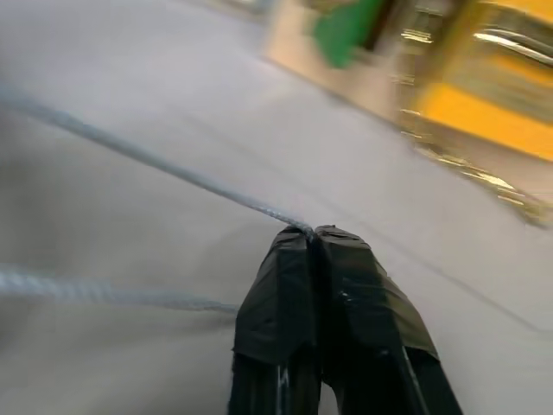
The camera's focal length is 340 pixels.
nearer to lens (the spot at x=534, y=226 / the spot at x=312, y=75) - the spot at x=534, y=226
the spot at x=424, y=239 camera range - 13.9 cm
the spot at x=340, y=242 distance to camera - 7.9 cm
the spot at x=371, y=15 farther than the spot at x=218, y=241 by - 8.5 cm
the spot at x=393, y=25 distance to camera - 17.7 cm
